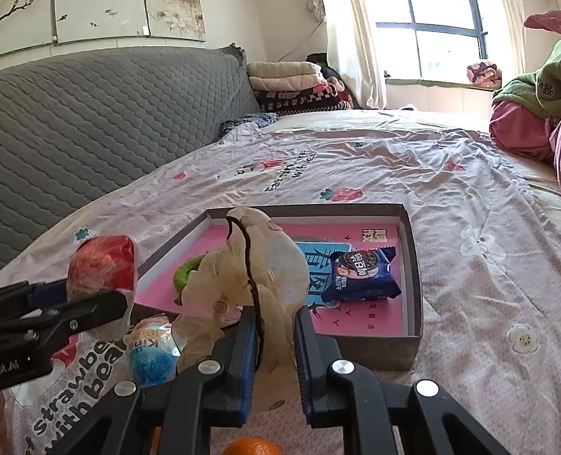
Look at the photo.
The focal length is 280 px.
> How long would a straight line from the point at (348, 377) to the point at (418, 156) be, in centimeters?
The vector from the point at (348, 377) to the point at (418, 156) has a length of 64.2 cm.
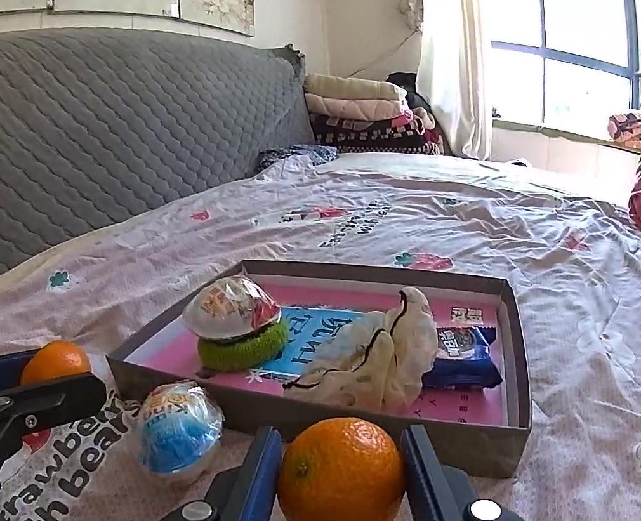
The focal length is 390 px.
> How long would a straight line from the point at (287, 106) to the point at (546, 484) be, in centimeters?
The vector from the point at (287, 106) to the point at (546, 484) has a length of 178.7 cm.
